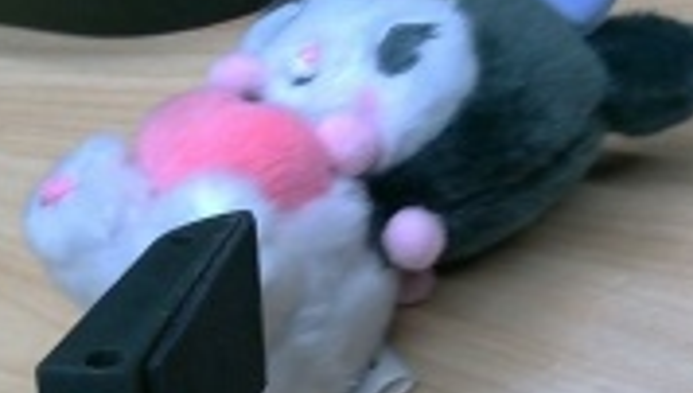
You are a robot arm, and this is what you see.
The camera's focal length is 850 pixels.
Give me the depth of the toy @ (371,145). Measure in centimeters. 13.4 centimetres
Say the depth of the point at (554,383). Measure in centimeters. 14.4 centimetres
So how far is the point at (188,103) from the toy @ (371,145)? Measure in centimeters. 2.9 centimetres
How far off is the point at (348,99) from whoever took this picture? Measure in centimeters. 13.8 centimetres
